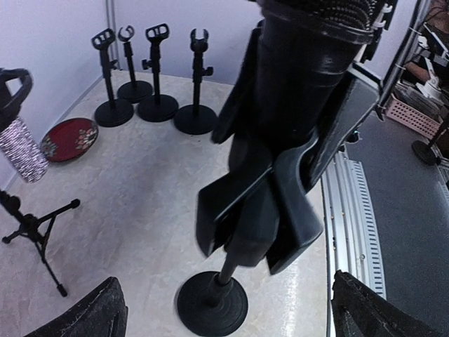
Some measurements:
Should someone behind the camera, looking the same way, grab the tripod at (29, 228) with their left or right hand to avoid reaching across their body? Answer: left
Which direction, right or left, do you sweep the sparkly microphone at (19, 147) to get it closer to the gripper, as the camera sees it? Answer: right
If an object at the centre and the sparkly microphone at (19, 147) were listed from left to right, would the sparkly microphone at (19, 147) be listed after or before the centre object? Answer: before
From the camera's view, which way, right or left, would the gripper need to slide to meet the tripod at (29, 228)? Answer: left
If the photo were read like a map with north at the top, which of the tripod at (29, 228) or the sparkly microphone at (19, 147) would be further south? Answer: the tripod
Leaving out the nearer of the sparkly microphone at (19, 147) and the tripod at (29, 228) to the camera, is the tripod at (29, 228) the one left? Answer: yes
